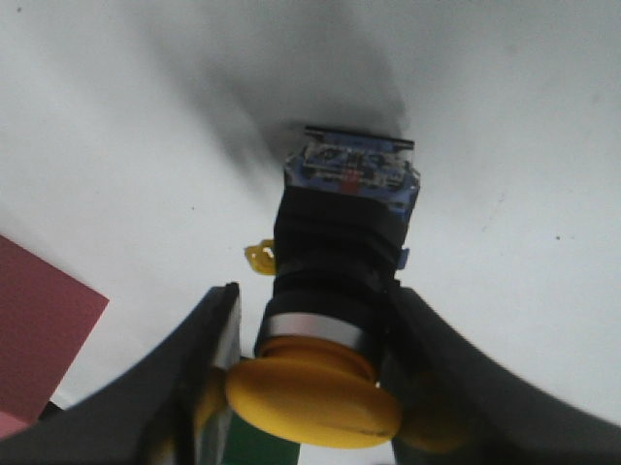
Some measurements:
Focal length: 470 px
<question>Compared with the surface at (453, 106), is the surface at (157, 376) closer to the camera?</question>
<answer>Yes</answer>
<question>Camera distance of the surface at (441, 280), in inches?</question>
<answer>7.0</answer>
<question>What depth does the camera see the surface at (512, 280) at, in inches?</question>
<answer>6.7</answer>
<question>Depth to the surface at (464, 361), please. [inches]</question>
<answer>3.2</answer>
<question>In terms of depth, which comes first from the camera: the surface at (75, 362) or the surface at (300, 331)?</question>
<answer>surface at (300, 331)</answer>
<question>How much distance lies between the surface at (441, 280) and the surface at (75, 362), point to point, in inches?</question>
<answer>8.3</answer>
